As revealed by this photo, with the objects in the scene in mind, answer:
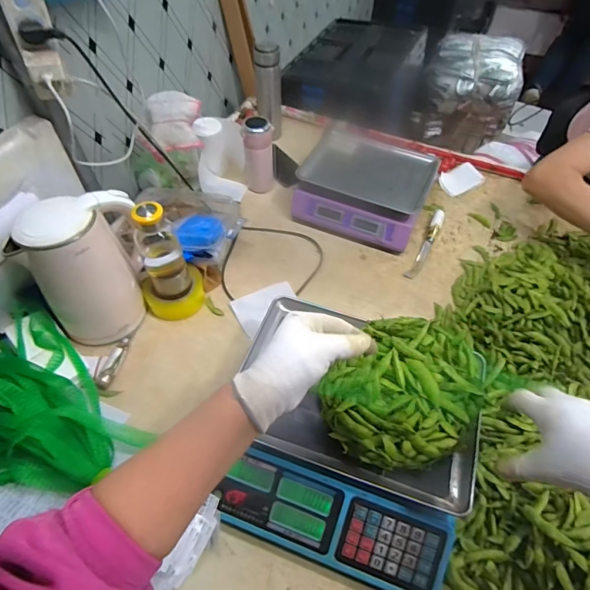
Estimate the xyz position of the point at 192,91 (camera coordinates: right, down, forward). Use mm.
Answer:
(-274, -541, 1098)

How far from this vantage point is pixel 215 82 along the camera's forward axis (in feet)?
3.860

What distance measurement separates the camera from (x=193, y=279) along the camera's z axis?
0.779 meters

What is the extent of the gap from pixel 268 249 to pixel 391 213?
0.275 metres

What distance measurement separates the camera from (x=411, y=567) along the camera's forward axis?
0.505 m

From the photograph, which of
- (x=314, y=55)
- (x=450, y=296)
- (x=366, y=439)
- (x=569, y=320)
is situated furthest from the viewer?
(x=314, y=55)

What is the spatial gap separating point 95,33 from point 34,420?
702 mm

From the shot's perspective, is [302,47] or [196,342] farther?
[302,47]

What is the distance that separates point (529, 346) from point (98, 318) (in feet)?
2.384

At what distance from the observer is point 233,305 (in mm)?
807

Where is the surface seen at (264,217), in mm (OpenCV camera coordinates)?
(-71, -181, 959)

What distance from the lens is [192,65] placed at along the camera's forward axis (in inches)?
41.82

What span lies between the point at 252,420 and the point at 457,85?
1971 mm

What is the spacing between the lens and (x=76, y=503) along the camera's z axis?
30.8 cm

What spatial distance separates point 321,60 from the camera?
1.589m

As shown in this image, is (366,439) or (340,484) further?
(340,484)

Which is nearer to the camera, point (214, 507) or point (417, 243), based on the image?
point (214, 507)

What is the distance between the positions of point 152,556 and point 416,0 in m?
2.581

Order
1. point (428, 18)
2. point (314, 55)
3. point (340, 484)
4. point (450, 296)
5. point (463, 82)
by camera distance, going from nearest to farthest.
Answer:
point (340, 484), point (450, 296), point (314, 55), point (463, 82), point (428, 18)

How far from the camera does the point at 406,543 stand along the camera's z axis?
1.658ft

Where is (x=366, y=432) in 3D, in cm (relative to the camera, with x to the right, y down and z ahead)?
(8.2, 15.9, 47.0)

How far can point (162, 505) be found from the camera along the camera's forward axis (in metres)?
0.306

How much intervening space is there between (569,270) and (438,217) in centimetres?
28.1
